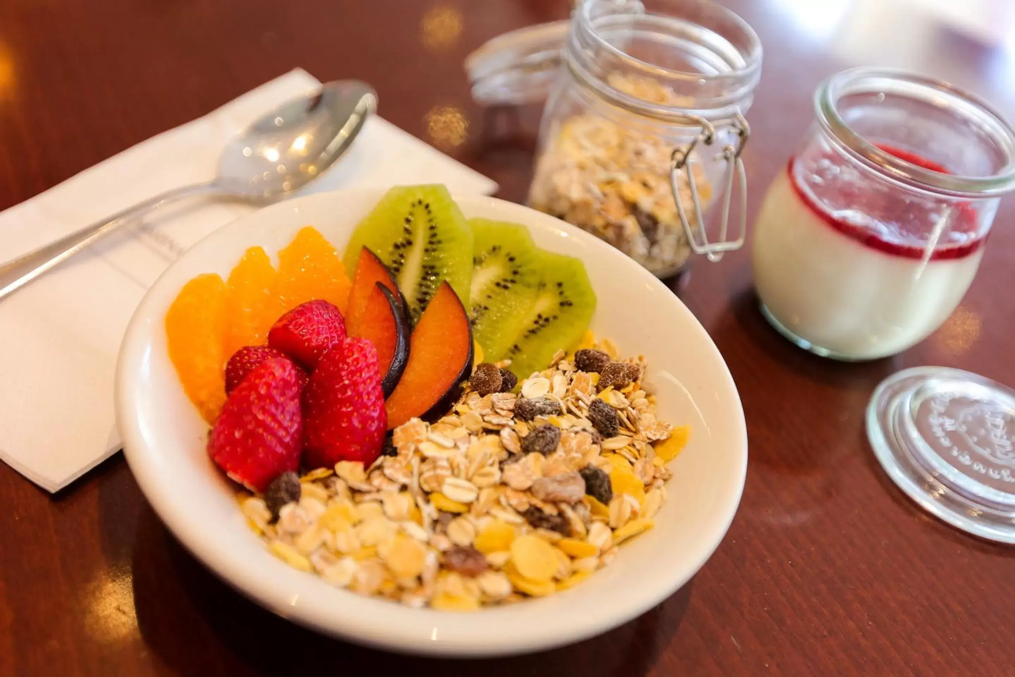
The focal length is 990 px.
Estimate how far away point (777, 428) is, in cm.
33.7
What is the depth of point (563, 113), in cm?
38.5
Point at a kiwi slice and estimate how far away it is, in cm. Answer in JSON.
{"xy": [500, 283], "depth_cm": 33.2}
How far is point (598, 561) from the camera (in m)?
0.254
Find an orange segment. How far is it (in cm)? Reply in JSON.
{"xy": [199, 342], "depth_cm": 27.1}
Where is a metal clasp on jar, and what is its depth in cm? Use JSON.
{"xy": [727, 197], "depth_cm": 35.7}
